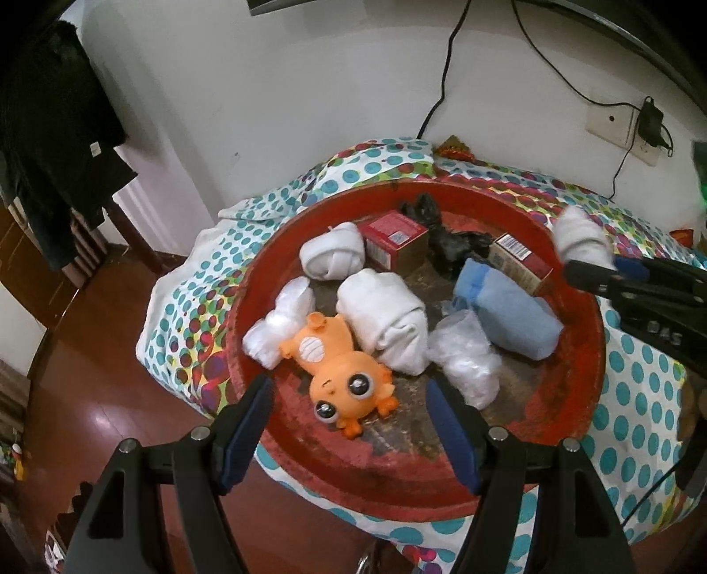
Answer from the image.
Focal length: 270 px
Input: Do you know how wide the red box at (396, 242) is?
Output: The red box at (396, 242) is roughly 2.4 inches across.
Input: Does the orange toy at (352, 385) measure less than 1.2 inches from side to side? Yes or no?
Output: no
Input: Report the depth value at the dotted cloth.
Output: Relative to the camera, the dotted cloth sits at a depth of 9.0 inches.
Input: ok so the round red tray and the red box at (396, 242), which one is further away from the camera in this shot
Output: Of the two, the round red tray and the red box at (396, 242), the farther is the red box.
